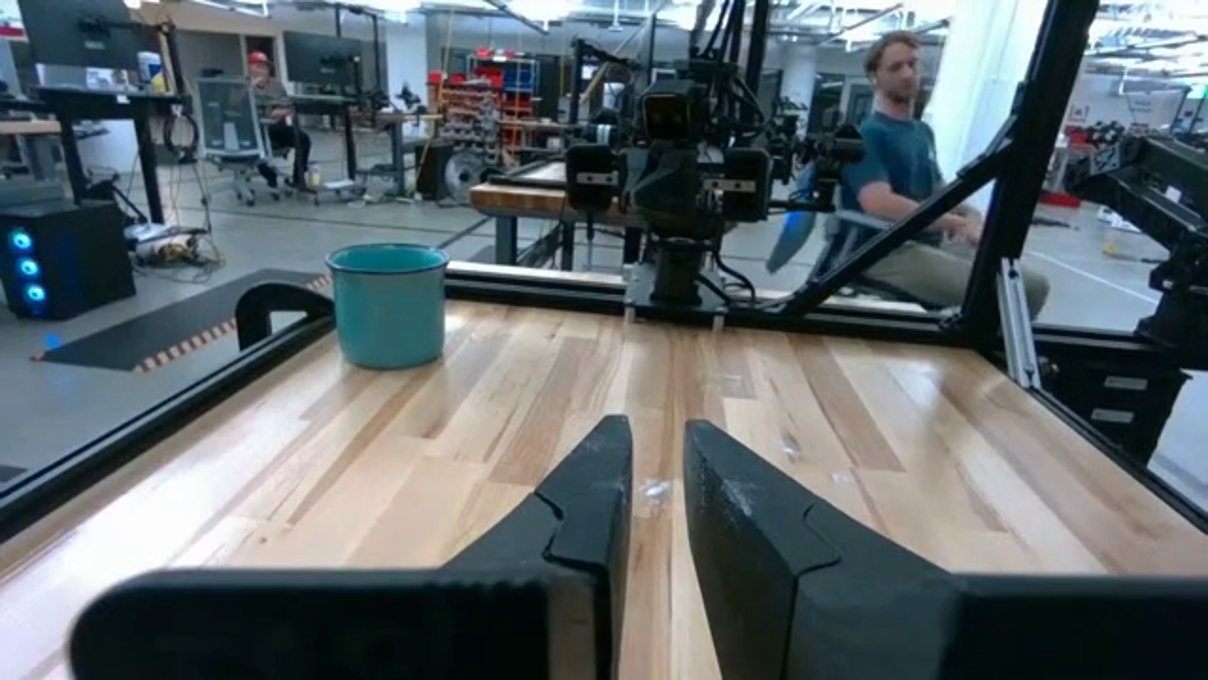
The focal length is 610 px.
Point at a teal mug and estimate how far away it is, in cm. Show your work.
Position in the image: (387, 274)
Edges: (335, 306), (444, 306)
Apparent size = 444 - 335 = 109 px
Physical size: about 9.7 cm
Distance from the camera = focal length * physical size / apparent size = 610 * 9.7 / 109 = 54.3 cm
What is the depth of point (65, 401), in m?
2.254
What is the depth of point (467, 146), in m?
5.099
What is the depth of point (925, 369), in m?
0.660
